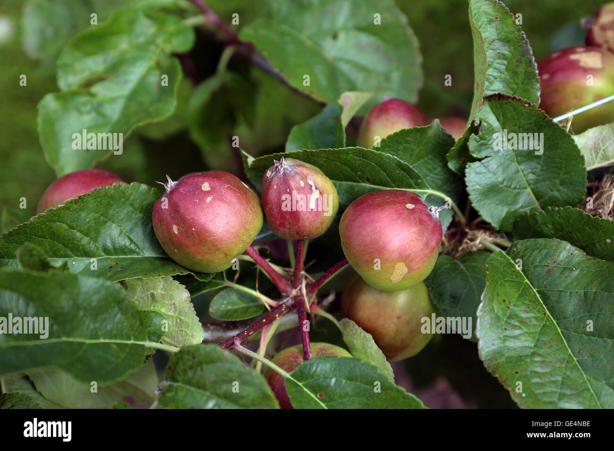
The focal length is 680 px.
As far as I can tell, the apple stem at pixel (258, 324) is 10.0 inches from the camera.
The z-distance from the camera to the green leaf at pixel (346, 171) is 10.2 inches.
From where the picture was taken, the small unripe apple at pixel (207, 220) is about 9.2 inches away.
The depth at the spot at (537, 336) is 9.2 inches.
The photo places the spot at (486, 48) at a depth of 10.0 inches.
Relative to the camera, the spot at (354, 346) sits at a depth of 10.2 inches.
